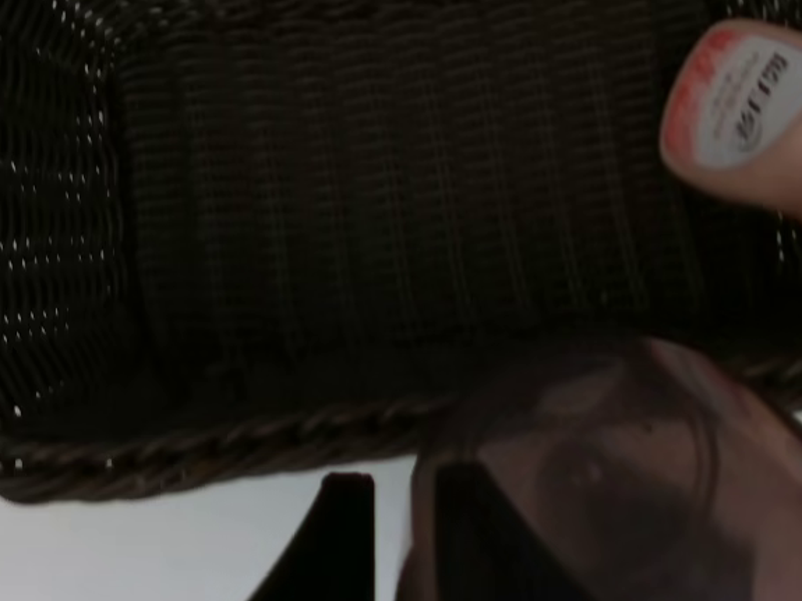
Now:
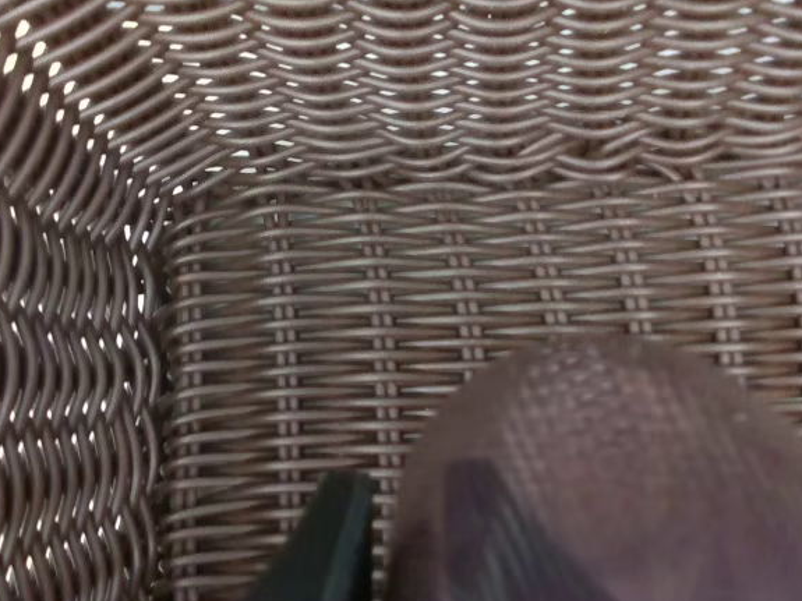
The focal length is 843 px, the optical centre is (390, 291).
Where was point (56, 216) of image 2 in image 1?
[38, 51]
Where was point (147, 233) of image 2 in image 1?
[99, 70]
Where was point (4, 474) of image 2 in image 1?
[28, 201]
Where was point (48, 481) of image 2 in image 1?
[55, 215]
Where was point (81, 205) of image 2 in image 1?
[53, 46]
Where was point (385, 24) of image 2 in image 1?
out of view
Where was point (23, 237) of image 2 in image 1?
[19, 60]
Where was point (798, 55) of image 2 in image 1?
out of view
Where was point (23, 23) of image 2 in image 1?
out of view
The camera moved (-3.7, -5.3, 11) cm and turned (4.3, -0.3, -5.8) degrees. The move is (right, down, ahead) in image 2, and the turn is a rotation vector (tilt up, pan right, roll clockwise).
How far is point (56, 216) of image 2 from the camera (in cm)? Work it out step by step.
In image 1: (38, 51)
Lens distortion: small
Corrected for the turn = (38, 51) rotated by (-4.3, 0.3, 5.8) degrees = (72, 85)
Parallax in y = 85 − 216 = -131 px
Pixels from centre = 85 − 291 = -206 px
Depth = (focal length × move down − pixels from centre × move ahead) ÷ parallax = (843 × (-5.3) − (-206) × 11) ÷ (-131) = (-4467.9 − (-2266)) ÷ (-131) = -2201.9 ÷ (-131) = 16.8 cm
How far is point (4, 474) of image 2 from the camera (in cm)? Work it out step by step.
In image 1: (28, 201)
Lens distortion: small
Corrected for the turn = (28, 201) rotated by (-4.3, 0.3, 5.8) degrees = (43, 229)
Parallax in y = 229 − 474 = -245 px
Pixels from centre = 229 − 291 = -62 px
Depth = (focal length × move down − pixels from centre × move ahead) ÷ parallax = (843 × (-5.3) − (-62) × 11) ÷ (-245) = (-4467.9 − (-682)) ÷ (-245) = -3785.9 ÷ (-245) = 15.5 cm
